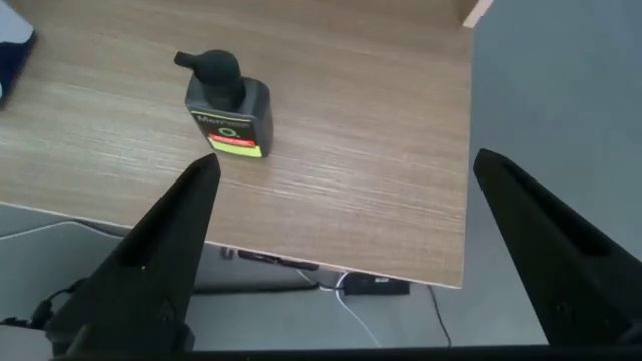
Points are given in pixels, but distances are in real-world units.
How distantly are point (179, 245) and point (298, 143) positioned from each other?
0.937 feet

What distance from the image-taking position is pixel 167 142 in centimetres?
35.4

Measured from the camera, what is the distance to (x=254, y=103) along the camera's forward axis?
266 mm

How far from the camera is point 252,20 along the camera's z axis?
402 millimetres

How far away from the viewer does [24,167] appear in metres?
0.334

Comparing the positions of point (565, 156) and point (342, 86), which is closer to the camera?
point (342, 86)

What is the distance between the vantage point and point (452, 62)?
41.3 cm

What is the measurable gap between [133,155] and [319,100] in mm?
212

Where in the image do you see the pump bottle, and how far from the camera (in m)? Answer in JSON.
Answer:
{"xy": [226, 108], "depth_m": 0.260}

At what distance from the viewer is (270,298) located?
0.994 metres

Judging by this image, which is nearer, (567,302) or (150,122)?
(567,302)

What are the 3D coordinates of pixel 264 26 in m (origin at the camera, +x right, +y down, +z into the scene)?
(-0.068, -0.189, 0.401)

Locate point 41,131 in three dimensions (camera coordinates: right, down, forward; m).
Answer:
(-0.295, -0.051, 0.344)

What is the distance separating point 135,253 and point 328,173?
288 millimetres

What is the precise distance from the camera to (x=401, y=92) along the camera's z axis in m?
0.395

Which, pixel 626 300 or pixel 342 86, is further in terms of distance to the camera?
pixel 342 86

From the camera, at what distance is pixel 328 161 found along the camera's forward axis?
14.34 inches

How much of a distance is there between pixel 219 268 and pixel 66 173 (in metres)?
0.723
